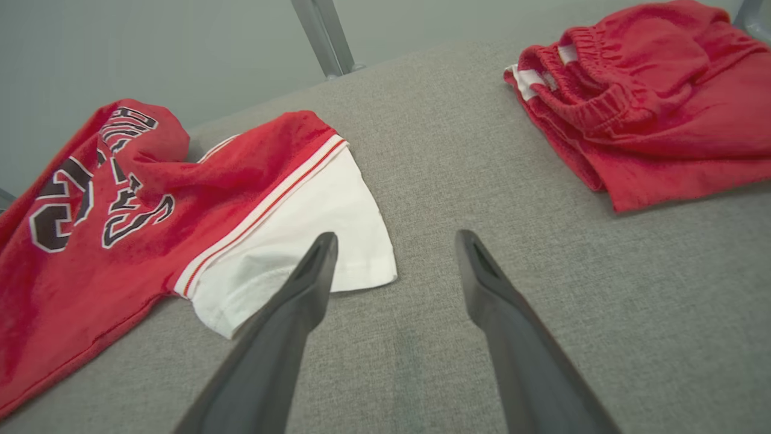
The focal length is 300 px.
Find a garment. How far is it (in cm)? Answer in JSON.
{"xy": [643, 94], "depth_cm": 15.5}
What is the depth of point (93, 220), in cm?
23.5
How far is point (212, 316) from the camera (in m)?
0.174
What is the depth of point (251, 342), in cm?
6.5
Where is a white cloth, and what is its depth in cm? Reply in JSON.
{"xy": [330, 205], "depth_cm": 21.2}
